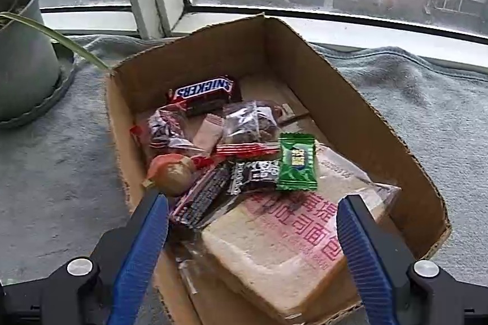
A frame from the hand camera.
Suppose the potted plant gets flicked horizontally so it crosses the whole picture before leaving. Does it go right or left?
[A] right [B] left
[A] right
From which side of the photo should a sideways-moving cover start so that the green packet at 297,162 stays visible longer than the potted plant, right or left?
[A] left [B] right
[A] left
